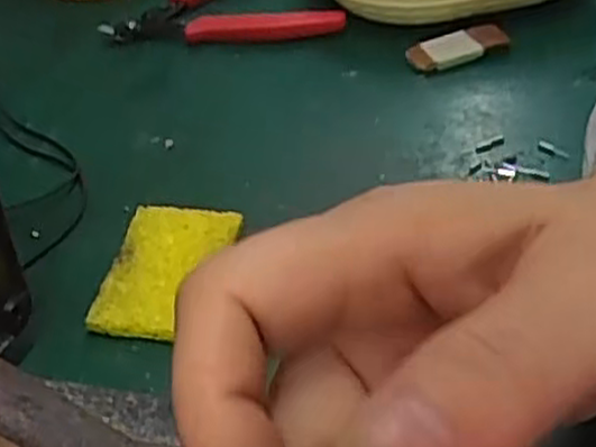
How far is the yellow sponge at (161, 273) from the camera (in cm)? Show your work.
Edges: (86, 329), (241, 214)
True size ≈ 6.4 cm
Apparent size = √((241 − 86)² + (329 − 214)²) = 193 px
Focal length ≈ 840 px
Depth = focal length × true size / apparent size = 840 × 6.4 / 193 = 27.9 cm
